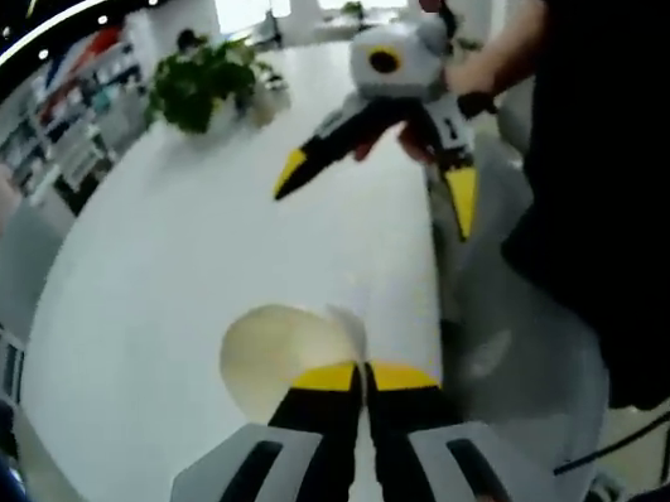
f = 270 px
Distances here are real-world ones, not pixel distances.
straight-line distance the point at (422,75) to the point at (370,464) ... 0.392 m.
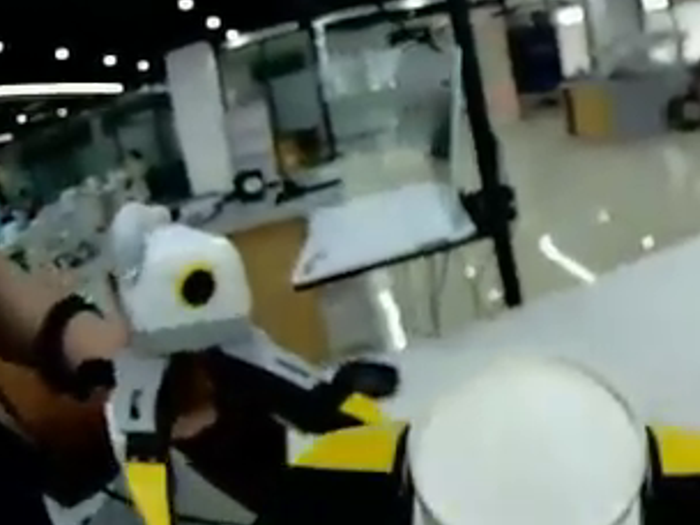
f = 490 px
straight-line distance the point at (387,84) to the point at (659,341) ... 5.584 m.
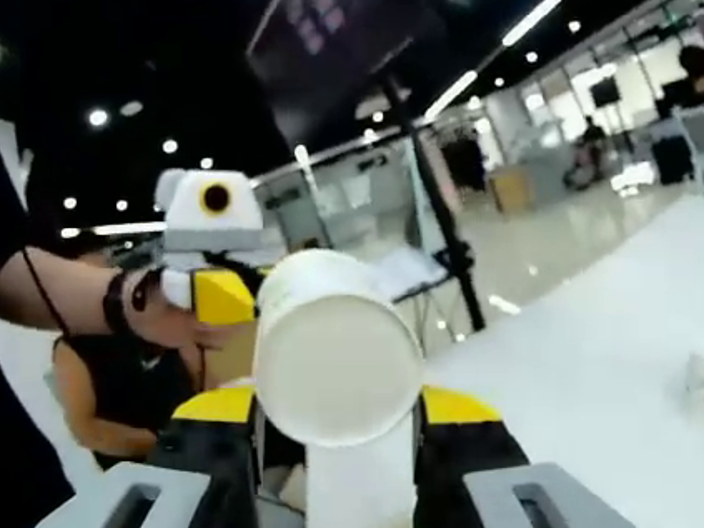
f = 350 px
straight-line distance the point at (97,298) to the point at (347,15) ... 0.610 m.
